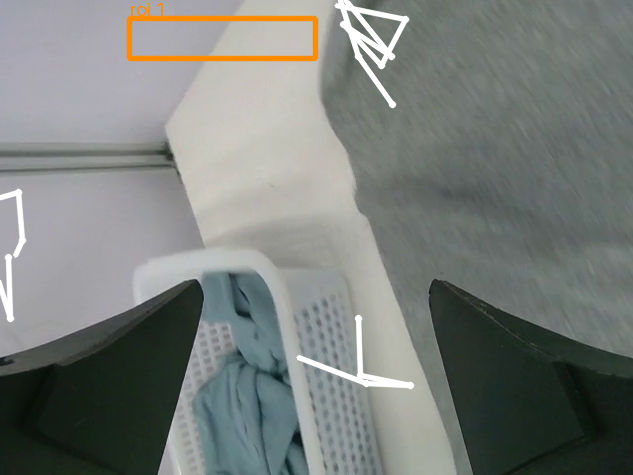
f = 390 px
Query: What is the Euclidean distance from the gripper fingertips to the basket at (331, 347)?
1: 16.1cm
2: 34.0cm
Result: 1
